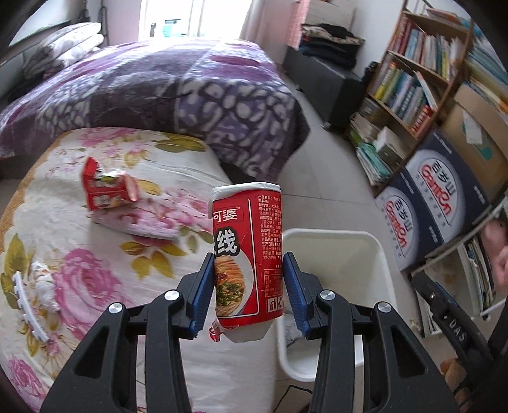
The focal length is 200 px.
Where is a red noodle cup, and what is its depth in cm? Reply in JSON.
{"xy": [244, 222], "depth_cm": 11.0}
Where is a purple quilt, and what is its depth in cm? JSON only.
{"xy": [190, 89], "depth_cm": 36.8}
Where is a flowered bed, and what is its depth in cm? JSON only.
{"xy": [95, 254], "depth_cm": 20.4}
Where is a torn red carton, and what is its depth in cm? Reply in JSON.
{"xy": [108, 187], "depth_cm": 21.8}
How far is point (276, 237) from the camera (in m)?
0.11
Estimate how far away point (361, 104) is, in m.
0.86
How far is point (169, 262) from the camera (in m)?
0.23
